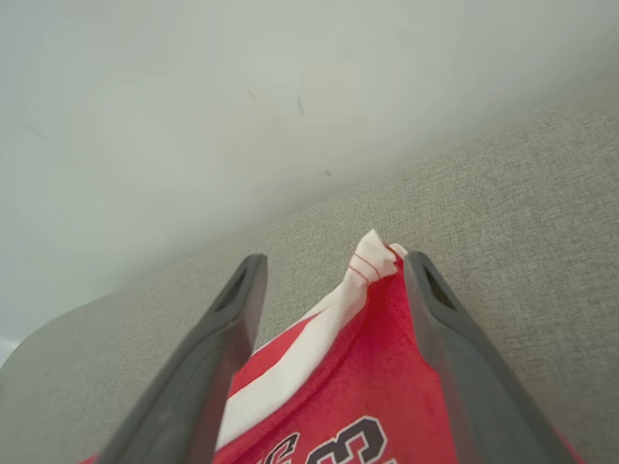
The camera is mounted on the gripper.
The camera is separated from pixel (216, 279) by 0.274m.
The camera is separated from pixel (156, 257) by 0.587m.
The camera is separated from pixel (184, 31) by 0.300m.
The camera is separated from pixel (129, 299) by 0.342m.
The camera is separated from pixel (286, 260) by 0.234m.
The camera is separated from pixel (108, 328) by 0.329m.
